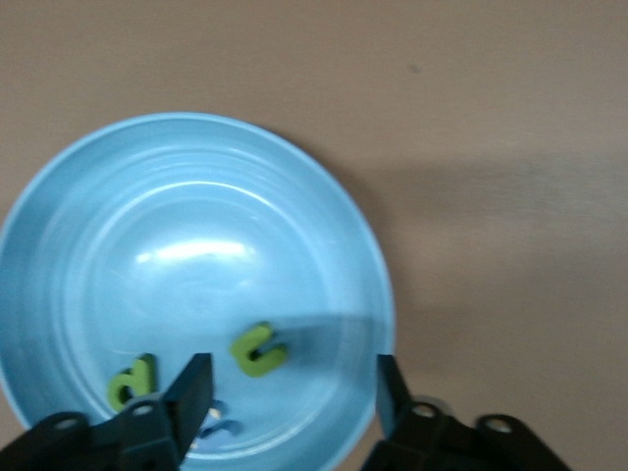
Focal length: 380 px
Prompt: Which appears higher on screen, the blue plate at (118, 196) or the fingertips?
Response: the blue plate at (118, 196)

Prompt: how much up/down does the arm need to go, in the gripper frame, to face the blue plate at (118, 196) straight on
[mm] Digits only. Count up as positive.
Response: +81

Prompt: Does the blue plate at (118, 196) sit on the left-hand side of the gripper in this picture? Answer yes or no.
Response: yes

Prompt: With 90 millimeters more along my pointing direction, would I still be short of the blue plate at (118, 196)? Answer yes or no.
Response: no

